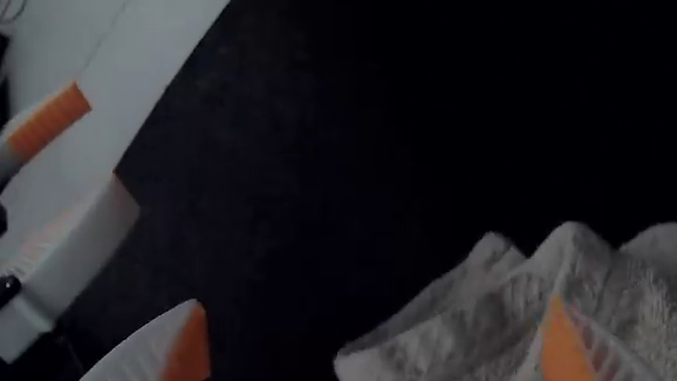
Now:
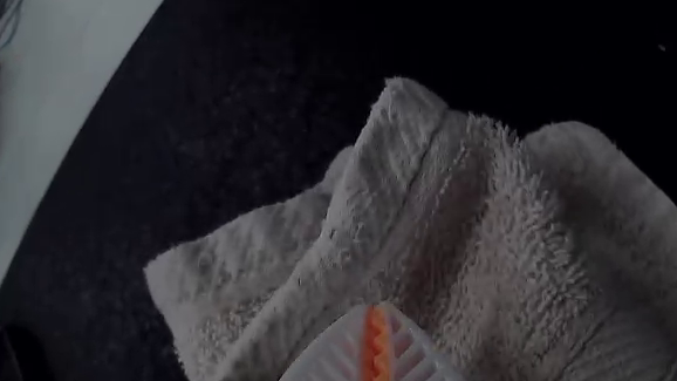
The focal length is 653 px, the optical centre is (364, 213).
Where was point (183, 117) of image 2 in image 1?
[263, 148]
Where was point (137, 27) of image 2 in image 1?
[185, 29]
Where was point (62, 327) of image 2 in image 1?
hidden
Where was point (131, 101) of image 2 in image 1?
[195, 117]
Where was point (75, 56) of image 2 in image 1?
[108, 47]
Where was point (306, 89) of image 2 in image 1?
[406, 146]
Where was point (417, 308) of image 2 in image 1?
out of view
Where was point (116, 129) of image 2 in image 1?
[179, 145]
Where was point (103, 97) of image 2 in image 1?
[158, 106]
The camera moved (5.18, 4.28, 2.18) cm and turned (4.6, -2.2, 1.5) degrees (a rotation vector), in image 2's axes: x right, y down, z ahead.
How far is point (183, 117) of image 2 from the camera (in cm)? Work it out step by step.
Same point in image 1: (263, 148)
Lens distortion: too large to triangulate
Estimated depth ~ 31.4 cm
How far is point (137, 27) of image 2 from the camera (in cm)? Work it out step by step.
Same point in image 1: (185, 29)
Lens distortion: too large to triangulate
Estimated depth ~ 44.4 cm
